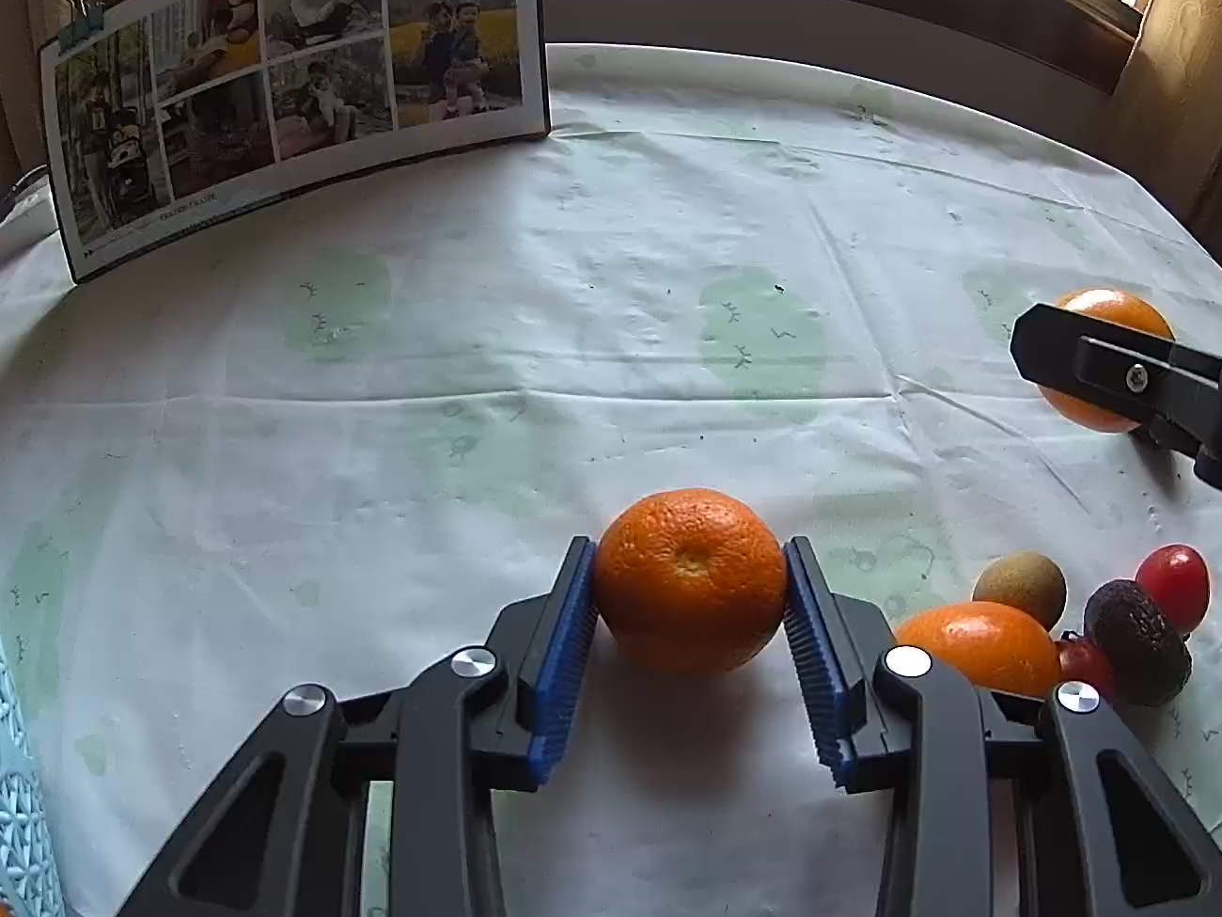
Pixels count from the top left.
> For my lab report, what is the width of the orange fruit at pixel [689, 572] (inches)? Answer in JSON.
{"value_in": 1.4}
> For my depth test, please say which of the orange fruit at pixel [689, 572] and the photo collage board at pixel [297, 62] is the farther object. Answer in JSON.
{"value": "photo collage board"}
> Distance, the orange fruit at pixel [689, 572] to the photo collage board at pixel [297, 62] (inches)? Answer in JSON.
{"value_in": 11.6}
